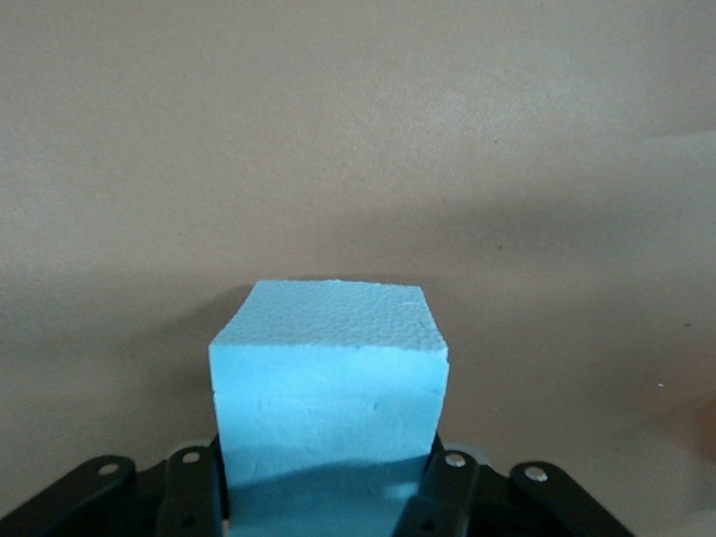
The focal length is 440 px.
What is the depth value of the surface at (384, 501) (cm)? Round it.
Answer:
11 centimeters
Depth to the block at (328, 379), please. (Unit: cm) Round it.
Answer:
10 centimeters
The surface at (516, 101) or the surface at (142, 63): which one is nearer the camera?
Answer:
the surface at (142, 63)
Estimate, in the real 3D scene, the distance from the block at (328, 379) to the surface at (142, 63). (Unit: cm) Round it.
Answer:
13 centimeters
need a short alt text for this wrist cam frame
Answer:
Light blue foam block between black gripper fingers
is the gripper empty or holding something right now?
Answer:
Holding something
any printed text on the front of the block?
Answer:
No, the front of the block is plain.
